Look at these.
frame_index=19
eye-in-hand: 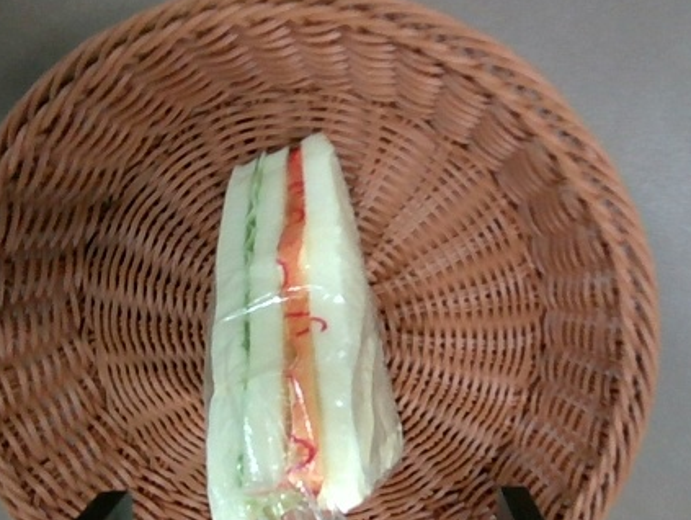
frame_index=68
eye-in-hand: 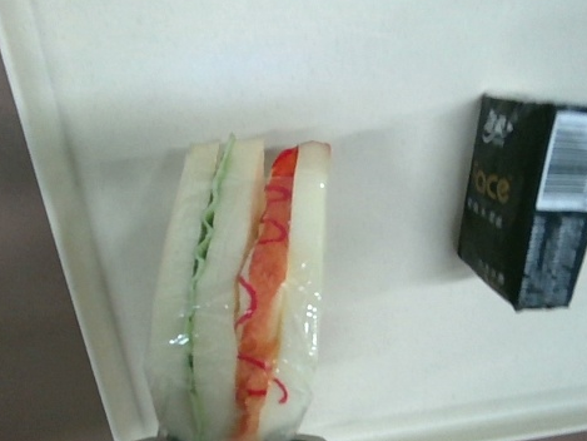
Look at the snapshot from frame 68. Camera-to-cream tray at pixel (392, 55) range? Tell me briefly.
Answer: Estimated at 200 mm.
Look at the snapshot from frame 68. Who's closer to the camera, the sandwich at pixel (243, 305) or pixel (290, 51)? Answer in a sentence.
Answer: The nearer one is the sandwich at pixel (243, 305).
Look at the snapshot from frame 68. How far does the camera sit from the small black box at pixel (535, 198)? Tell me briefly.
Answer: Maybe 174 mm.
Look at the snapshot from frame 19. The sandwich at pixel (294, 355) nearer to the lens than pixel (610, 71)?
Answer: yes
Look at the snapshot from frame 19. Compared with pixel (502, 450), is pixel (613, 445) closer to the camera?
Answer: yes
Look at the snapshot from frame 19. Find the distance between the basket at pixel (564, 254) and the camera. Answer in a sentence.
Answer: It's roughly 263 mm from the lens.
